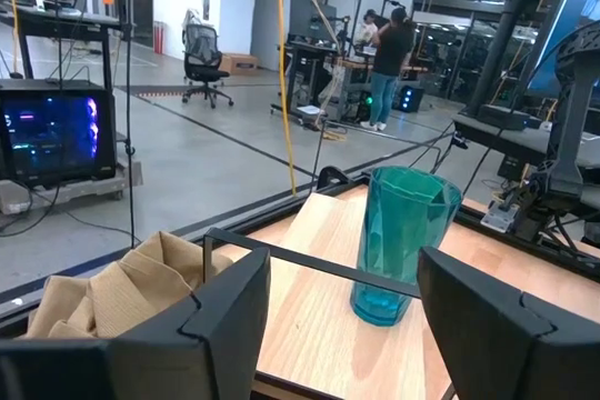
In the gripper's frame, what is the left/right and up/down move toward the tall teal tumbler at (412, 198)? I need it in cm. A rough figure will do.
8 centimeters right and 5 centimeters down

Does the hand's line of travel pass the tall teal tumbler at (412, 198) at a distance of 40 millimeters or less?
nope

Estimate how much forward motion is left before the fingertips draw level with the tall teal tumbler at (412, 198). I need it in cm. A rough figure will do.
approximately 21 centimeters

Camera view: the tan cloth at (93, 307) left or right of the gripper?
left

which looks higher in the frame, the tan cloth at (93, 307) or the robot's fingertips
the robot's fingertips

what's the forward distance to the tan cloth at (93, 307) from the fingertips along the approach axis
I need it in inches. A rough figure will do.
approximately 6 inches

